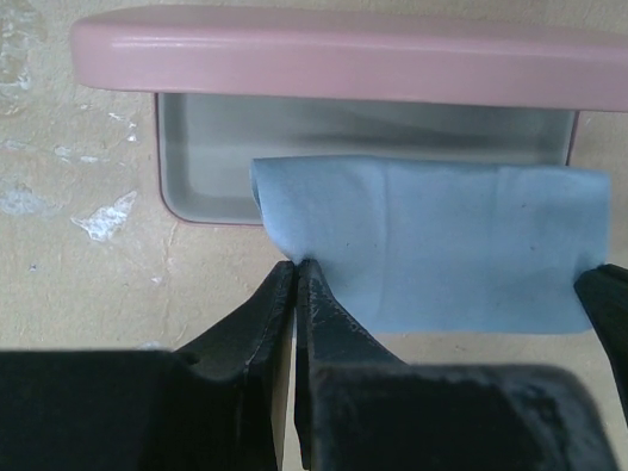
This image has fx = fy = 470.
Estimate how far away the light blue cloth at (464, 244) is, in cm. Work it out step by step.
Physical size ≈ 11.2 cm
Endpoints: (275, 243), (606, 246)
Size in pixels = √((606 - 275)² + (246 - 243)²) = 331 px
Distance from the camera = focal length · physical size / size in pixels = 470 · 11.2 / 331 = 15.9 cm
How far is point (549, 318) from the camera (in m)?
0.165
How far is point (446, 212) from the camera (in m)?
0.150
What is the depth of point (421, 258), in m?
0.154
